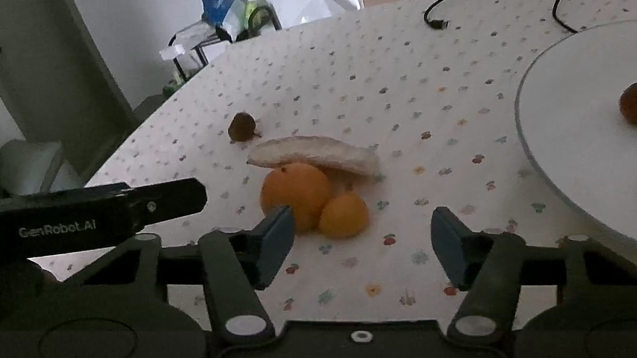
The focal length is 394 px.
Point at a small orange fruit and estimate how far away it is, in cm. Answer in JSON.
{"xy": [344, 216], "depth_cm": 20.1}
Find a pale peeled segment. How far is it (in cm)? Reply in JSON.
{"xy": [316, 157], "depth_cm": 23.3}
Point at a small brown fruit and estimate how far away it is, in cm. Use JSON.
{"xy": [242, 127], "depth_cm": 32.4}
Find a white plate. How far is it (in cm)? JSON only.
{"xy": [582, 67], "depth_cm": 22.3}
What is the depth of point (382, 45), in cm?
40.4
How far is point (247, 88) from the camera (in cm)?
42.9
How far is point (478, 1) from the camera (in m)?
0.43
